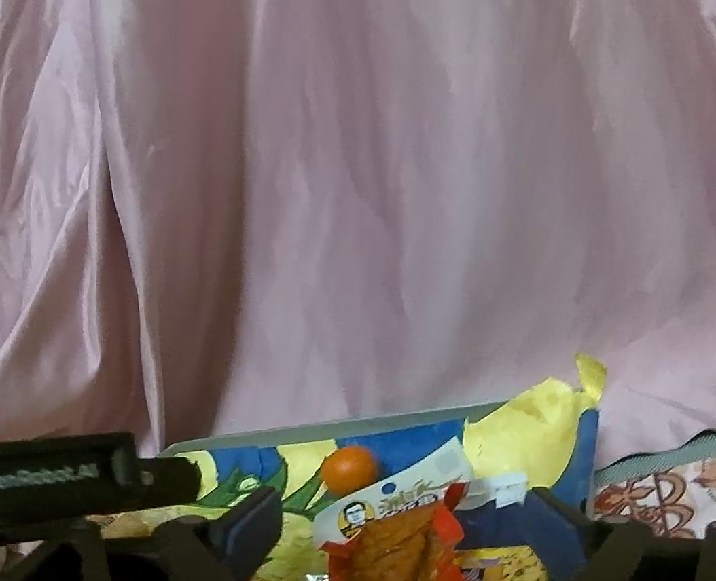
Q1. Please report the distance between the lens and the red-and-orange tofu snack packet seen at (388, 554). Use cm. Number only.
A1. 16.6

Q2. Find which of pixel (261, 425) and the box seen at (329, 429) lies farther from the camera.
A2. pixel (261, 425)

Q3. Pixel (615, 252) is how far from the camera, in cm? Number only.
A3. 35.9

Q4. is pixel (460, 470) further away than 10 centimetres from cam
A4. yep

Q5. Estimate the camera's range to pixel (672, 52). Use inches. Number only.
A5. 12.4

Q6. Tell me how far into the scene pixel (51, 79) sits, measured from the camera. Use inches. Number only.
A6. 17.8

